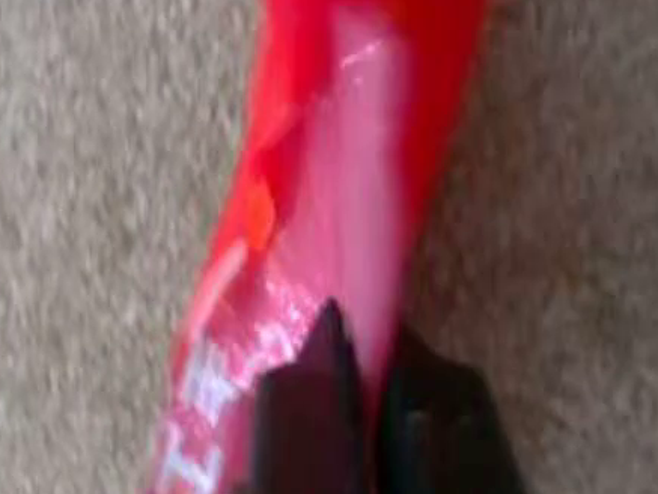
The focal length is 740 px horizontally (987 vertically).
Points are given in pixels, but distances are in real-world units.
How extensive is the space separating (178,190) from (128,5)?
30 mm

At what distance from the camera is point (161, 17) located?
0.498 ft

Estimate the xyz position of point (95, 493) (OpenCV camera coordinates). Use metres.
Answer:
(-0.056, 0.044, 0.169)

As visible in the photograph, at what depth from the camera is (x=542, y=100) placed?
12.7 cm

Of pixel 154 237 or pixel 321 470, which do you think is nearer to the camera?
pixel 321 470

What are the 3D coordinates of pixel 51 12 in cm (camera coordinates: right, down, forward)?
(-6.0, -3.8, 16.0)

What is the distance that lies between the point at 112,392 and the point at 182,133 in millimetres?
48

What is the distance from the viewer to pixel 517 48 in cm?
12.8

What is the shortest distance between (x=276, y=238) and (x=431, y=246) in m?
0.029

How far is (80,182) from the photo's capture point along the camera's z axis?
162 millimetres

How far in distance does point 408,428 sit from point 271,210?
0.140 feet

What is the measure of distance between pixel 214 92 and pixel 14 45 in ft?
0.165

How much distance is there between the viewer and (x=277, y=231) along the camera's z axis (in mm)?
131

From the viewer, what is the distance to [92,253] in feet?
0.535

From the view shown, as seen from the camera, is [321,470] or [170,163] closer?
[321,470]

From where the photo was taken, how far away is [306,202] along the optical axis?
0.415 feet

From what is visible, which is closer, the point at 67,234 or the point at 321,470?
the point at 321,470

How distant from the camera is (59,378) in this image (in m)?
0.170

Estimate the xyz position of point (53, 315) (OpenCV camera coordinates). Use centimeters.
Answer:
(-6.5, 1.2, 16.9)

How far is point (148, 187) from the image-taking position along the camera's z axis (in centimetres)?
15.7

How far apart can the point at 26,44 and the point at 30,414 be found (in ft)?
0.215
